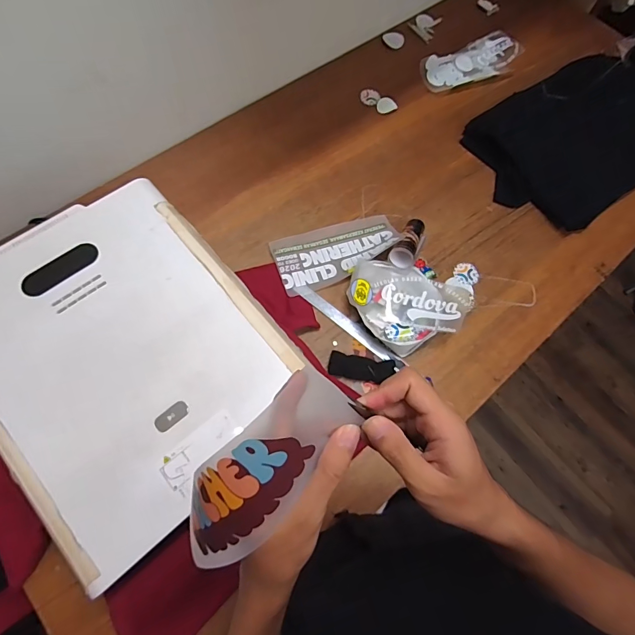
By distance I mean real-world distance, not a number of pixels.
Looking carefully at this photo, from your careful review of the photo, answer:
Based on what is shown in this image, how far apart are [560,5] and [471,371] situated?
127.3cm

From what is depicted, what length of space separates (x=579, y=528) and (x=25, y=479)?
1.732m

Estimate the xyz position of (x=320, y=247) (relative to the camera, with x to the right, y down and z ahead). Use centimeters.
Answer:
(0.6, -15.7, 87.9)

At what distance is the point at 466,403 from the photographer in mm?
776

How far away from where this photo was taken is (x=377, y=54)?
1.130 metres

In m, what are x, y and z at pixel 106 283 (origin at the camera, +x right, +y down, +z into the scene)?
(-0.338, -0.054, 0.631)

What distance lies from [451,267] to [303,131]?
516mm

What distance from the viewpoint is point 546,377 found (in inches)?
64.71

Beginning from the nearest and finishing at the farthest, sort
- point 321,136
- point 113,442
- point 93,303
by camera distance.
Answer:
point 113,442
point 93,303
point 321,136

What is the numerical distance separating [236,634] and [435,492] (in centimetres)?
16.7

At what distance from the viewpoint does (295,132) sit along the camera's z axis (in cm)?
101.8

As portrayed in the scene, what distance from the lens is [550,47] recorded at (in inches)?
47.25

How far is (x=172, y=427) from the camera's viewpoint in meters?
0.558

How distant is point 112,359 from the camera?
58.5 cm

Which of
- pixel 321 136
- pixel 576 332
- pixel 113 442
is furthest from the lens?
pixel 576 332

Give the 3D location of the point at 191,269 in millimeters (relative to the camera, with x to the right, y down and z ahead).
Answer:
(-207, -79, 647)

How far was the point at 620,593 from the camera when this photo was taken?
32.4 cm

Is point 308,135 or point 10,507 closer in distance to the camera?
point 10,507

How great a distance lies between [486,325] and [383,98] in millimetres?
662

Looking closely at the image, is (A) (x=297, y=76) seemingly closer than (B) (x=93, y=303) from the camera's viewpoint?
No

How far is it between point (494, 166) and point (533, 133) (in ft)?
0.377

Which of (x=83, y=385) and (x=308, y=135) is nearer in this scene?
(x=83, y=385)

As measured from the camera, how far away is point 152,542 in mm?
510
